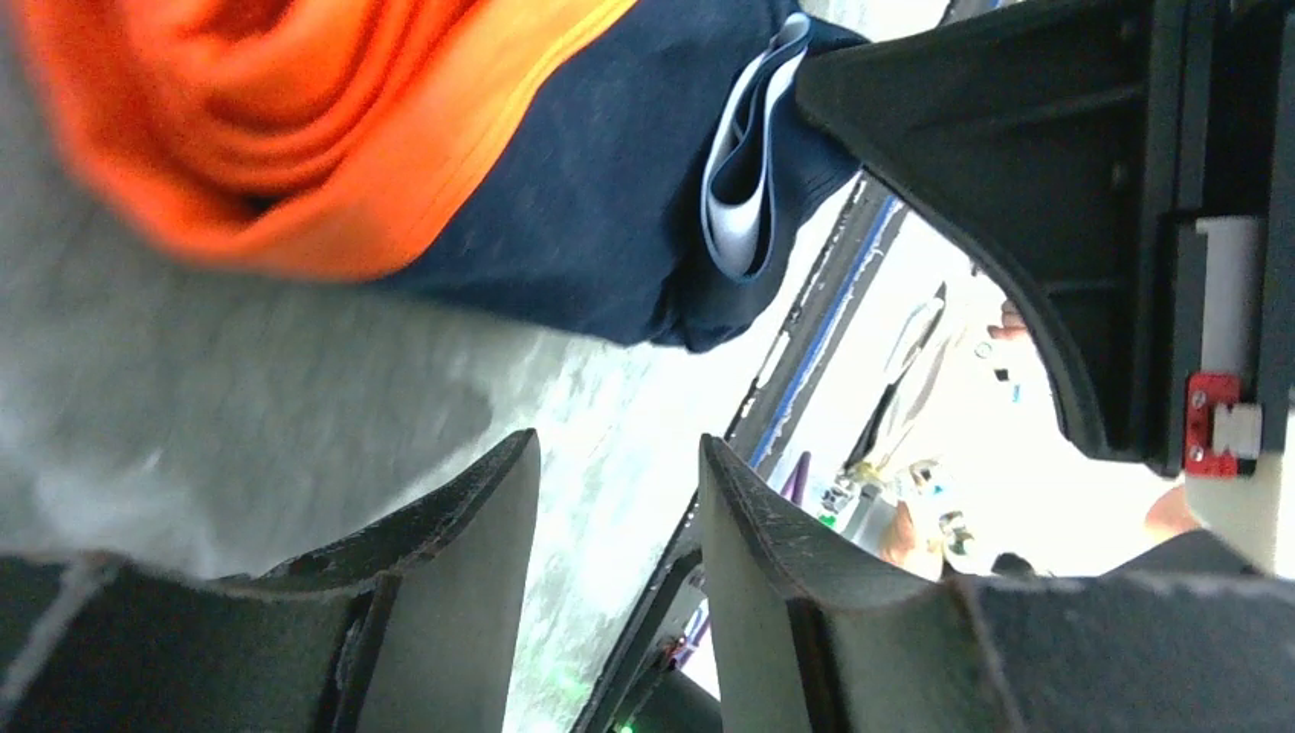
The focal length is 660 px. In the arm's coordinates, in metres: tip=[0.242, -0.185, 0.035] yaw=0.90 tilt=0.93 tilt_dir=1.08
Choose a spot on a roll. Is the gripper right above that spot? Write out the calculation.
Roll: pixel (457, 170)
Going straight down, the gripper lands at: (528, 393)
Gap right in the image: about -0.028 m
Gap up in the image: about 0.077 m
Image right, in the arm's axes = (cos(yaw), sin(yaw)) = (cos(0.90), sin(0.90)) = (0.622, 0.783)
Image up, in the arm's axes = (-sin(yaw), cos(yaw)) = (-0.783, 0.622)
Move = gap right * image right + gap up * image up = -0.028 * (0.622, 0.783) + 0.077 * (-0.783, 0.622) = (-0.078, 0.026) m
New position = tip + move = (0.242, -0.185) + (-0.078, 0.026) = (0.164, -0.159) m
Distance to move = sqrt((-0.078)^2 + 0.026^2) = 0.082 m
Lined up (within 0.02 m)? 0.082 >= 0.02, so no
